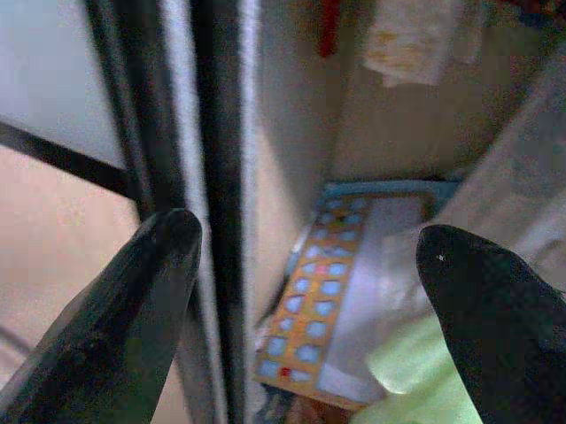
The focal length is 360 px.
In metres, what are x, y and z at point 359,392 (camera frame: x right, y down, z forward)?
(0.093, 0.221, 0.439)

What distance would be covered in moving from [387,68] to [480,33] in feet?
0.496

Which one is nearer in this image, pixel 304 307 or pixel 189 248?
pixel 189 248

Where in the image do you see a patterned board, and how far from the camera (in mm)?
(310, 309), 551 mm

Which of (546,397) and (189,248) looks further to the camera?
(189,248)

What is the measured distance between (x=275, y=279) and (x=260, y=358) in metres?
0.139

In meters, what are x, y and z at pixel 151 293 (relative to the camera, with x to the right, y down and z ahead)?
(-0.025, 0.016, 0.069)

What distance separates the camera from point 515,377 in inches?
2.45

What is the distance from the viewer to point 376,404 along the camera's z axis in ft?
1.310

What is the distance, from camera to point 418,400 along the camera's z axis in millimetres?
337

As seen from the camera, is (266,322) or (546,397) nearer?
(546,397)

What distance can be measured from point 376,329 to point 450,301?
43.3 cm

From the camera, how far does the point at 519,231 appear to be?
321 mm

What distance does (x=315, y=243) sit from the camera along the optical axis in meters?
0.644

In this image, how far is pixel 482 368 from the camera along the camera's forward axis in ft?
0.237

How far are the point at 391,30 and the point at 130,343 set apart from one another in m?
0.392

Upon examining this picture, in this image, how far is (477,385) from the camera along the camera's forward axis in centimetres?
7.4

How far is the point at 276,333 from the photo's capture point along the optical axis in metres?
0.542
